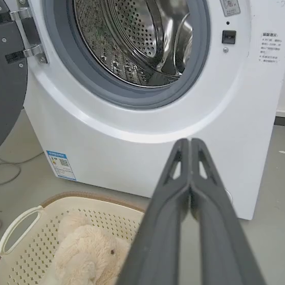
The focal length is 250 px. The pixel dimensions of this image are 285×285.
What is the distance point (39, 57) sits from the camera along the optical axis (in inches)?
23.57

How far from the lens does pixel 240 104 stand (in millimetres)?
443

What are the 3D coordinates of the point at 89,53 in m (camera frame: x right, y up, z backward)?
(-0.125, 0.215, -0.629)

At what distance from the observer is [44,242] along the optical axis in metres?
0.61

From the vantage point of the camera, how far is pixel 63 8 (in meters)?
0.54

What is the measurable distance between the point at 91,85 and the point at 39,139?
0.900ft

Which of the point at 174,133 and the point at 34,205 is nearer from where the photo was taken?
the point at 174,133

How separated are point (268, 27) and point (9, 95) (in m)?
0.51

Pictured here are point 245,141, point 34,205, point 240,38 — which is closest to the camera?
point 240,38

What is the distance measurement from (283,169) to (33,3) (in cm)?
82.2

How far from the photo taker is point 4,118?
0.57 metres

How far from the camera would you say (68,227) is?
20.54 inches

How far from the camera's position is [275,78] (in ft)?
1.27

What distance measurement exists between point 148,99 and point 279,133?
2.165 feet

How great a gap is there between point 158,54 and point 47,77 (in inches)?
15.74

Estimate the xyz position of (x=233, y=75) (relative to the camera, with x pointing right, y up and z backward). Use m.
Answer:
(0.163, 0.121, -0.434)

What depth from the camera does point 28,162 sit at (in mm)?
1007

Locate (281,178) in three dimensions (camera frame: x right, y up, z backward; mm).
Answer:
(445, -117, -759)

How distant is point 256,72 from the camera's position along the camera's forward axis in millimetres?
395

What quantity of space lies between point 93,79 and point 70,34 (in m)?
0.10

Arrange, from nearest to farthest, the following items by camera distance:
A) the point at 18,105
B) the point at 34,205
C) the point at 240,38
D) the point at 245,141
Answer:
the point at 240,38 < the point at 245,141 < the point at 18,105 < the point at 34,205

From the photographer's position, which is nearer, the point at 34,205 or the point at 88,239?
the point at 88,239

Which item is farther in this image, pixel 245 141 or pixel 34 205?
pixel 34 205
